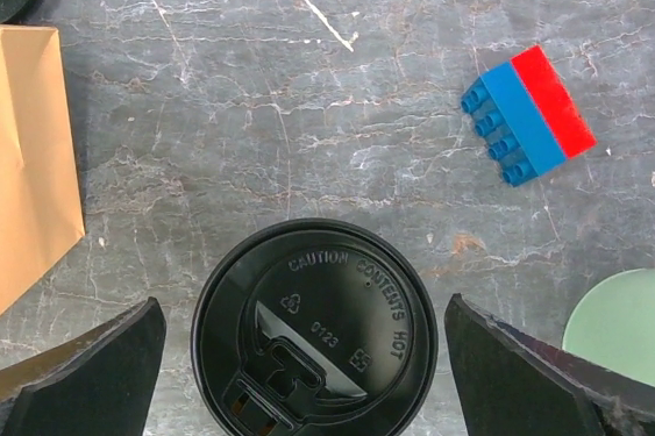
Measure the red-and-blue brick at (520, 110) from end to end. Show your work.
Real size ≈ 6.3 cm
Edges: (496, 68), (554, 167)
Size in the image = sqrt((554 - 496)^2 + (167 - 68)^2) = 115 px
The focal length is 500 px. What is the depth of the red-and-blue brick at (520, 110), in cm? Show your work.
Distance from the camera = focal length * real size / size in the image = 500 * 6.3 / 115 = 27.4 cm
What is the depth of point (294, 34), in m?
0.304
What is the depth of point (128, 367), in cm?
12.1
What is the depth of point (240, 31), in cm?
30.3
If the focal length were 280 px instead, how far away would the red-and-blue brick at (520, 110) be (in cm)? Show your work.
Distance from the camera = focal length * real size / size in the image = 280 * 6.3 / 115 = 15.3 cm
